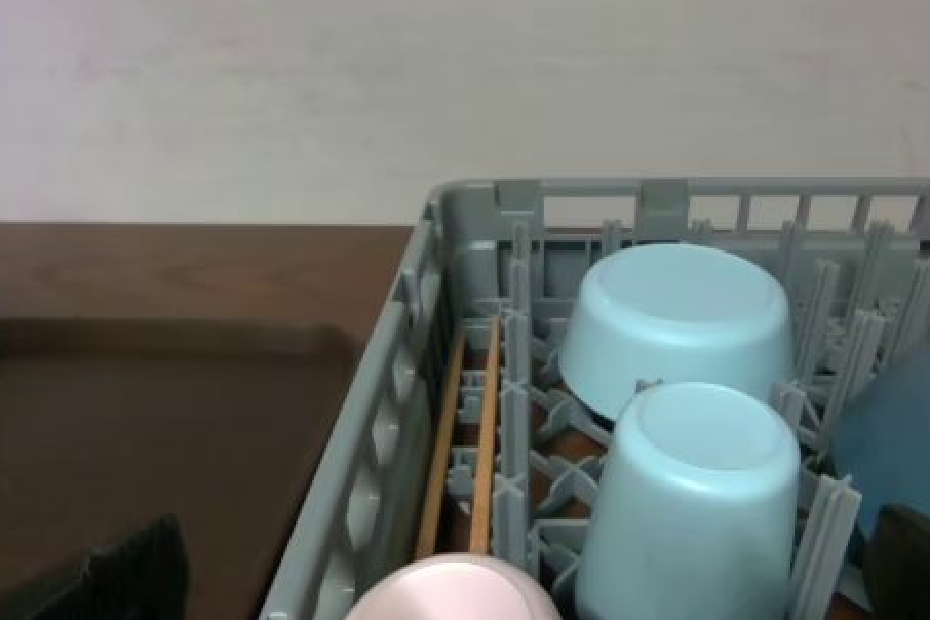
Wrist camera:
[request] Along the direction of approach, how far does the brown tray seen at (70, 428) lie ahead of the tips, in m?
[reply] 0.237 m
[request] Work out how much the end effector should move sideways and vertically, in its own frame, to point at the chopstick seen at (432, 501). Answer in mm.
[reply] Left by 44 mm / down by 129 mm
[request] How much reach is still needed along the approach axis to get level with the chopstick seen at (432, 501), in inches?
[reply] 6.7 in
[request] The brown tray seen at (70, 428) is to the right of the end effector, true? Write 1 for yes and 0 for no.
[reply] 0
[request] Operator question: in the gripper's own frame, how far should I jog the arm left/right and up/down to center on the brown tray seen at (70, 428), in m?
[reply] Left by 0.257 m / down by 0.137 m
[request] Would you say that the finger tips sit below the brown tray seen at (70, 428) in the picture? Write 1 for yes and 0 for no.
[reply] 1
